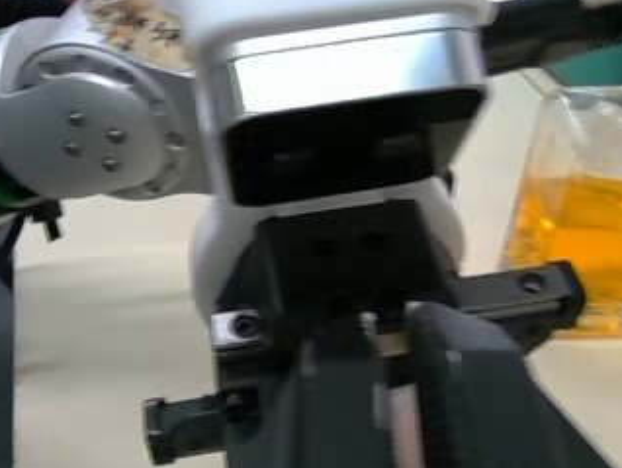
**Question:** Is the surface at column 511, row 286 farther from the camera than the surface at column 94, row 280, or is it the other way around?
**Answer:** The surface at column 94, row 280.

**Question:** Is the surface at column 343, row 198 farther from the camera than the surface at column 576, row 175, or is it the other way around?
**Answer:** The surface at column 576, row 175.

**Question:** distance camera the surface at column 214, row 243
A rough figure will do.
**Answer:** 159 millimetres.

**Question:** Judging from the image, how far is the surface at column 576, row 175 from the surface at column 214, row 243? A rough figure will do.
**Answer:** 237 millimetres.

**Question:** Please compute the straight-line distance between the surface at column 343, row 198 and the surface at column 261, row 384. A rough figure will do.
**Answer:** 37 millimetres.

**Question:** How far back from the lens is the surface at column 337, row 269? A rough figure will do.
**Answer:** 141 millimetres.

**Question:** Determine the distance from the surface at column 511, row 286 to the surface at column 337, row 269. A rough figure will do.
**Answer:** 37 millimetres.

